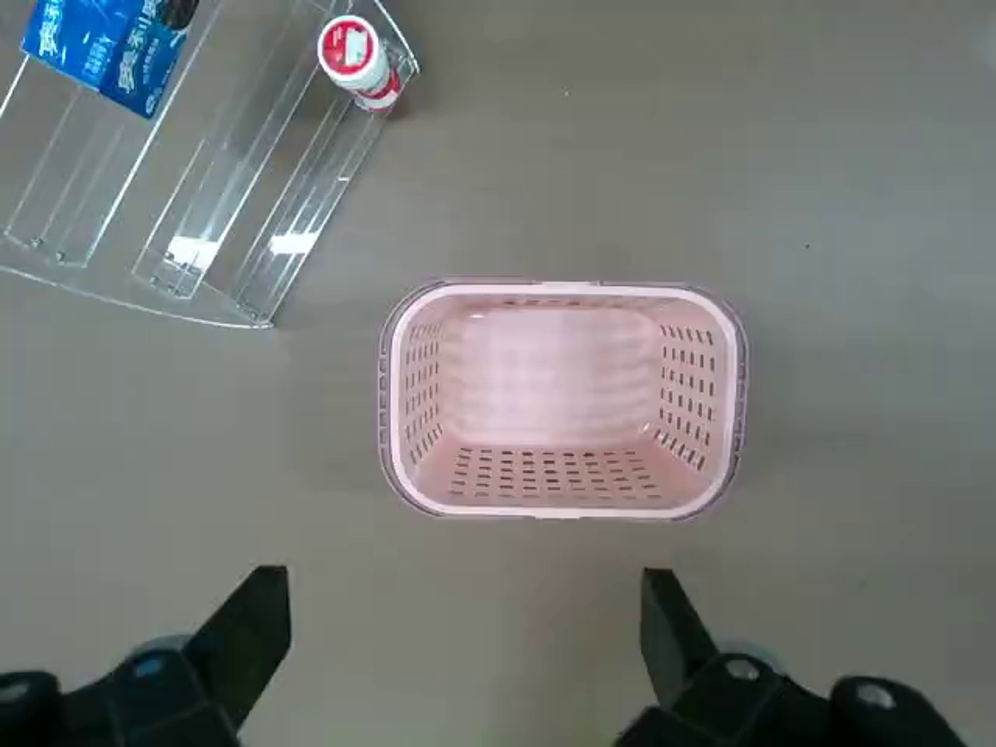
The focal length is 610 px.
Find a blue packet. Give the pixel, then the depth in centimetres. x=100, y=47, 37.8 cm
